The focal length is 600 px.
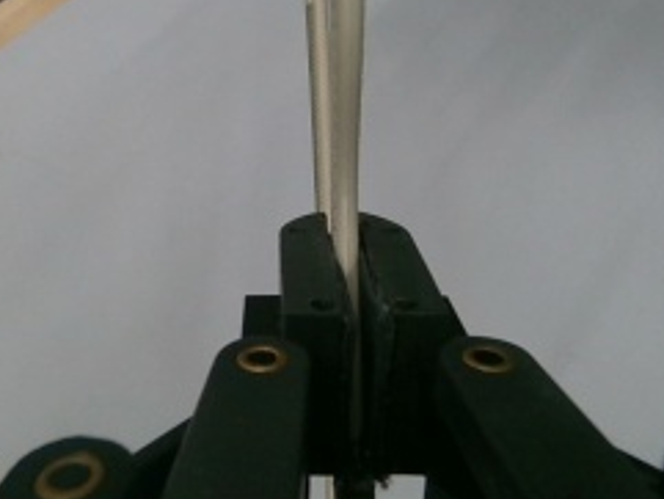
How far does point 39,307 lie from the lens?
284 millimetres

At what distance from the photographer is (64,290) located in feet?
0.946

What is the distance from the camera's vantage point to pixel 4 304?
0.286m

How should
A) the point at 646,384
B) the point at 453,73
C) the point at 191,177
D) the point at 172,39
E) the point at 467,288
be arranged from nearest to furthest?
the point at 646,384
the point at 467,288
the point at 191,177
the point at 453,73
the point at 172,39

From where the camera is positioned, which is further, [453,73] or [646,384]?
[453,73]

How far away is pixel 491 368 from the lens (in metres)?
0.073

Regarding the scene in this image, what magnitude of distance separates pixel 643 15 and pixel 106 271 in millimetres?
342

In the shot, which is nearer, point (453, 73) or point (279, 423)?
point (279, 423)

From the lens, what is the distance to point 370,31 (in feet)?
1.266

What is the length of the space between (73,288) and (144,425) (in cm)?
8.6

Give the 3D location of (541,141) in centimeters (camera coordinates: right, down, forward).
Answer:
(10.8, -5.6, 31.9)

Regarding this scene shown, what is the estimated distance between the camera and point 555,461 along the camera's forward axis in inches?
2.32

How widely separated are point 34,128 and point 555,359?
0.322 metres

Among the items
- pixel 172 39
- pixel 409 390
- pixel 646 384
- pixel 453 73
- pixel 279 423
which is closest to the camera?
pixel 279 423

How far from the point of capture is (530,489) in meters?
0.055

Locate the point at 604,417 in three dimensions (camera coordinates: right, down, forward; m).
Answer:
(0.101, 0.063, 0.236)

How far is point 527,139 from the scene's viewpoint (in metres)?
0.321

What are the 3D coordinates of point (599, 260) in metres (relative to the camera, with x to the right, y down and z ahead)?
(0.117, 0.005, 0.276)

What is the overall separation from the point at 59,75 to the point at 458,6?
0.888ft

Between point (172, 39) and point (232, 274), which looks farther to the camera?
point (172, 39)

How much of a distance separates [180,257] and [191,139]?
84mm

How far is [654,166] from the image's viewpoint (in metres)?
0.303
